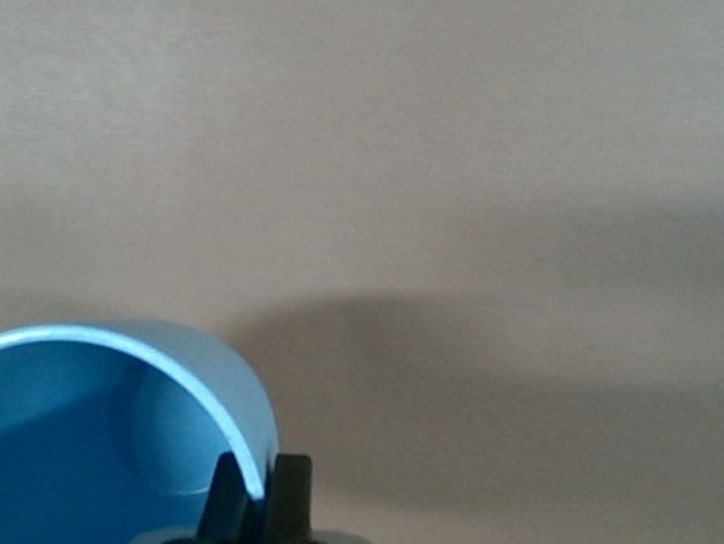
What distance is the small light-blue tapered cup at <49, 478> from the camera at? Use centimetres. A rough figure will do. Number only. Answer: 19
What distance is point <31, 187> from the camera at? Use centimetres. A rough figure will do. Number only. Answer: 28
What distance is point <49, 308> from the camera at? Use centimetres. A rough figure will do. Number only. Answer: 28
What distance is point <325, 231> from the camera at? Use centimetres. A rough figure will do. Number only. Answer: 28
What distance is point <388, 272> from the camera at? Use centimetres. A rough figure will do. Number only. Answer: 28
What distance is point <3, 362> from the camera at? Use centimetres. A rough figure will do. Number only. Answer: 17
